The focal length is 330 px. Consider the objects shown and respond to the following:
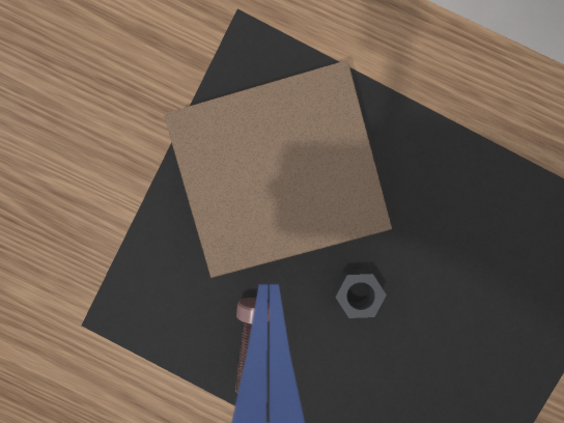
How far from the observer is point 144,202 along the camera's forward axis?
31.0cm

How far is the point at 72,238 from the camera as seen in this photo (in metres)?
0.313

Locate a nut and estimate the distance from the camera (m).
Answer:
(368,302), 0.304 m

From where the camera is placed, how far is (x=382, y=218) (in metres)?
0.267

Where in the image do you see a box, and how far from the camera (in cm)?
[278,169], 26.5 cm

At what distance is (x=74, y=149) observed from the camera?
30.7cm

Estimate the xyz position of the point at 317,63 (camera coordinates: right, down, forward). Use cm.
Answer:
(3.2, -13.4, 30.1)

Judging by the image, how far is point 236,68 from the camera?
0.988 ft

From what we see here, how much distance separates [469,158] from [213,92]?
0.240 metres

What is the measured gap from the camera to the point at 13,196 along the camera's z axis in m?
0.311

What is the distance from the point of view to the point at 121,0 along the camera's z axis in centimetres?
29.8

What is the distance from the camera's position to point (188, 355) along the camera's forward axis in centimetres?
32.0

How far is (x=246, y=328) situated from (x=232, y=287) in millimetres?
39

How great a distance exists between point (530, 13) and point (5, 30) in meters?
1.356

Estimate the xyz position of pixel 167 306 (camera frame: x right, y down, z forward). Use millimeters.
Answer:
(-110, 90, 317)
